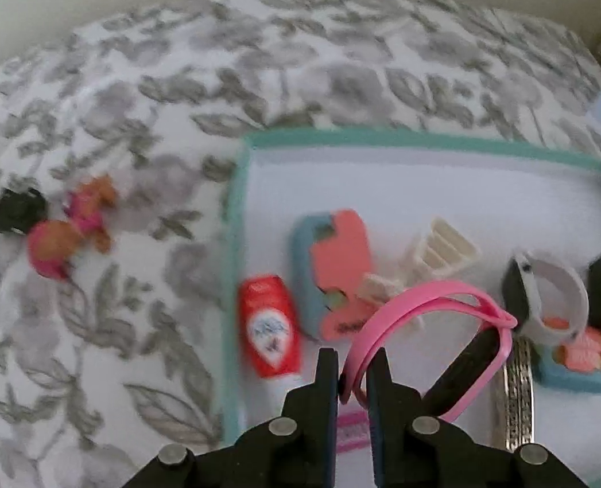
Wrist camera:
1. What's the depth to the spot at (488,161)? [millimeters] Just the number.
221
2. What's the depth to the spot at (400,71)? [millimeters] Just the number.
260
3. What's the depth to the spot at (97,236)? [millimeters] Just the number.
217
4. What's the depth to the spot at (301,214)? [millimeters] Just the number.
217
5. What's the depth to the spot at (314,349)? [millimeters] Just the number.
186
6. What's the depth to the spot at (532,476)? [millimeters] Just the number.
48
